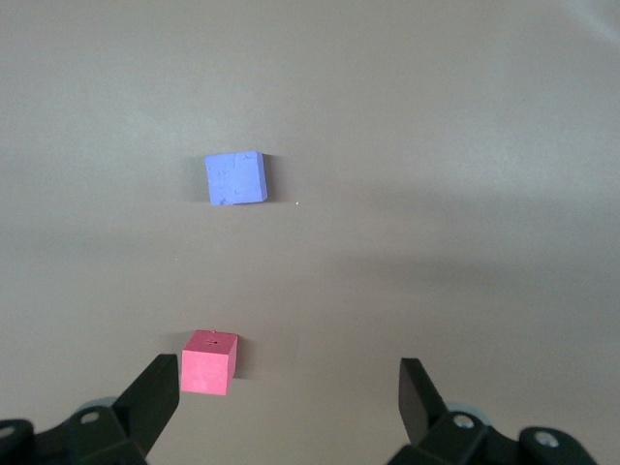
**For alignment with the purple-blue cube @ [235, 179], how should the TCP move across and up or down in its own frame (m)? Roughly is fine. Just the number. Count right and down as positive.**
(-0.08, -0.10)

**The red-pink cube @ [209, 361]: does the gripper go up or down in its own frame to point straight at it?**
down

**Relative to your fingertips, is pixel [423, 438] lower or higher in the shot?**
Lower.

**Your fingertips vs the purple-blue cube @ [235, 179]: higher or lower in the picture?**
Lower.

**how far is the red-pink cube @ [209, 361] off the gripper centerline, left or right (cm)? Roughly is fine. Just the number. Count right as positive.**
-12

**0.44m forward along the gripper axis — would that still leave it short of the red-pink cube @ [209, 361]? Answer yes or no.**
No.

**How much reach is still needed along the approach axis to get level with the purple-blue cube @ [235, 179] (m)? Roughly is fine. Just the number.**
0.29

